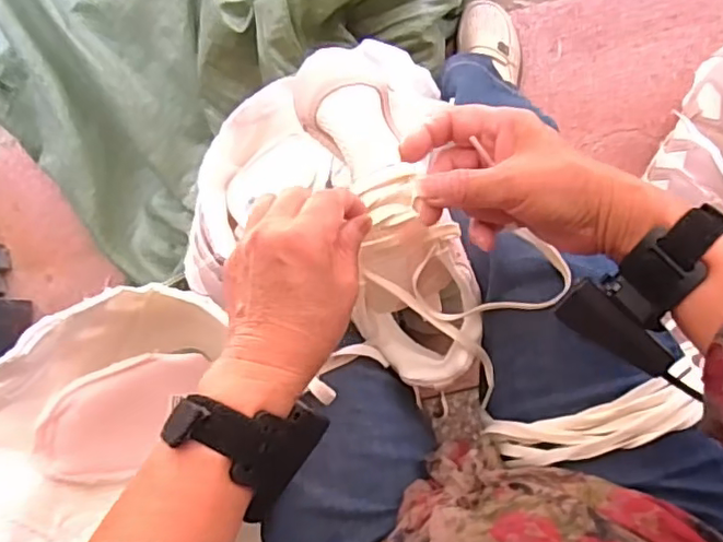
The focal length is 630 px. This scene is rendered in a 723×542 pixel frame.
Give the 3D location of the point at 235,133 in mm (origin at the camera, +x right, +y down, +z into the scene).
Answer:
(-131, -146, 711)

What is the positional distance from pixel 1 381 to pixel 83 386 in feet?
0.181

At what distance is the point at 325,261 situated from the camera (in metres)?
0.335

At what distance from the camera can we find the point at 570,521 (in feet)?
1.078

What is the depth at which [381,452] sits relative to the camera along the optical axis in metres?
0.441

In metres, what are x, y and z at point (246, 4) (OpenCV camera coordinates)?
(-0.132, -0.317, 0.799)

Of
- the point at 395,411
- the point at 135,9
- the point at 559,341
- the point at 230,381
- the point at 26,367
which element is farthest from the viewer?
the point at 135,9

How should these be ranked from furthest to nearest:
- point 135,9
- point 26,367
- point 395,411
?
point 135,9, point 395,411, point 26,367

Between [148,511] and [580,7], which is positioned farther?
[580,7]

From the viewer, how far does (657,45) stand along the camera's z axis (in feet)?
2.786

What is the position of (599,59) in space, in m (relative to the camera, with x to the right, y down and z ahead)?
(0.337, -0.298, 0.868)

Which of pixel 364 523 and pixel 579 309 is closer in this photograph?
pixel 579 309

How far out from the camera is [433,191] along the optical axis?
34.5 cm

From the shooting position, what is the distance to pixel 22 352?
355 mm

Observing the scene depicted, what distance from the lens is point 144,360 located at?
433 millimetres

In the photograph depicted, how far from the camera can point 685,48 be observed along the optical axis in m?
0.847

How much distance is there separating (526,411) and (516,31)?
64.3 cm

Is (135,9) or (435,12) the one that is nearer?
(435,12)

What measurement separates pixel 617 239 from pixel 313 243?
158mm

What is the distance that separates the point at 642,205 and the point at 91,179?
0.793 metres

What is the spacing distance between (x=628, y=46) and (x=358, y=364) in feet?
2.193

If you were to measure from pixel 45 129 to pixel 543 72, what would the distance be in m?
0.693

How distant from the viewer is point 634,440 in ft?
1.279
